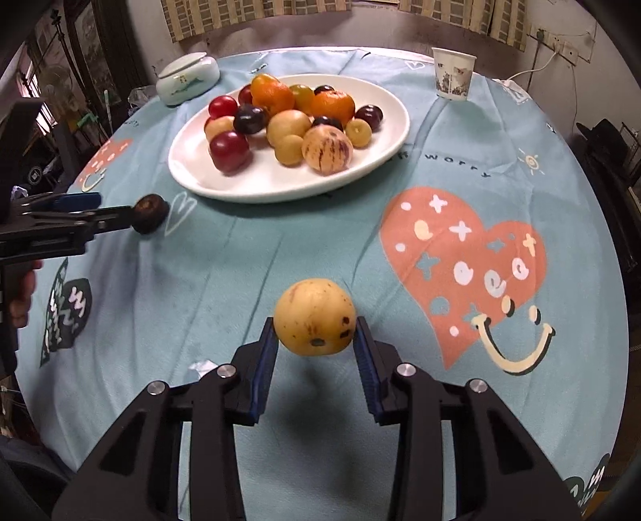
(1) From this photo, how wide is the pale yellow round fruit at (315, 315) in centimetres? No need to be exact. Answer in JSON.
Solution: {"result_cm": 4}
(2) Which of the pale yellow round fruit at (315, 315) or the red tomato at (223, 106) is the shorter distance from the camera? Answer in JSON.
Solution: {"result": "pale yellow round fruit"}
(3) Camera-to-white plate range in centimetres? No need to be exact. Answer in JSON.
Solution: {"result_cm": 21}
